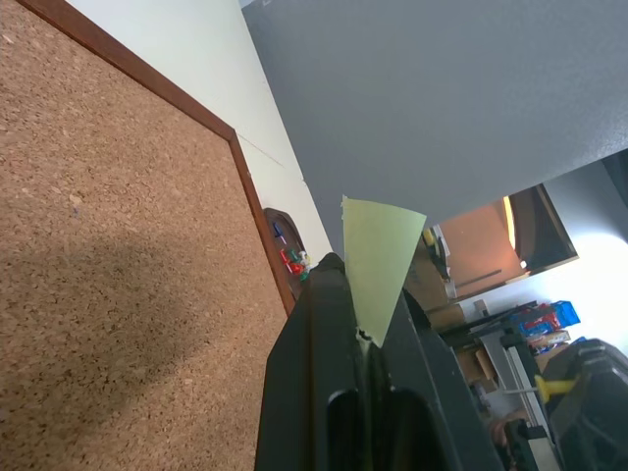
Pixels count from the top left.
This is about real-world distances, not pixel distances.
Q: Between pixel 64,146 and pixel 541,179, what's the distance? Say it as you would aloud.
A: Seven hundred seventy-nine millimetres.
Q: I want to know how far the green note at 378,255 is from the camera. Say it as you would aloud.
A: Seventy-one millimetres.
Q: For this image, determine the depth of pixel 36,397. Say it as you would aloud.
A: Ninety-two millimetres.
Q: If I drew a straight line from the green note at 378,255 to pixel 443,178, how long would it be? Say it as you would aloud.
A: Seven hundred three millimetres.
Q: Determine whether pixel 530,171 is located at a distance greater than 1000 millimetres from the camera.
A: Nope.
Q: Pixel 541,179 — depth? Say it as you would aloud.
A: Seven hundred fourteen millimetres.
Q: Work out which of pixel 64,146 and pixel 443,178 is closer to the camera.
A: Pixel 64,146.
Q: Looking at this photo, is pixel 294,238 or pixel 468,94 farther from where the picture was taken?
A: Pixel 468,94.
